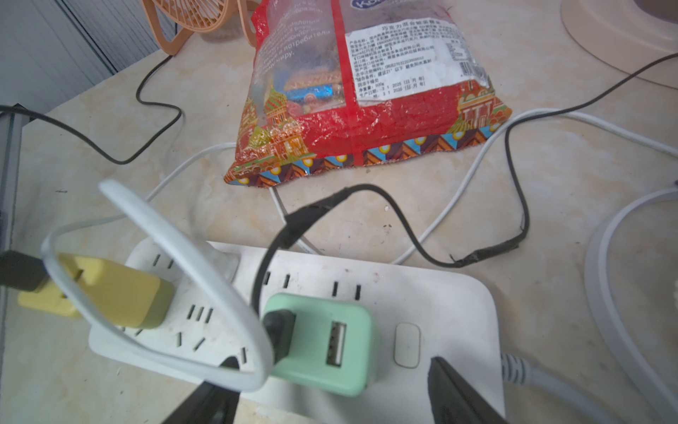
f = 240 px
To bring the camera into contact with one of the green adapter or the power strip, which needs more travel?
The power strip.
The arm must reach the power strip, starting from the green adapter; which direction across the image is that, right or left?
Right.
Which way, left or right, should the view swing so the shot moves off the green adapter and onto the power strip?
Right.
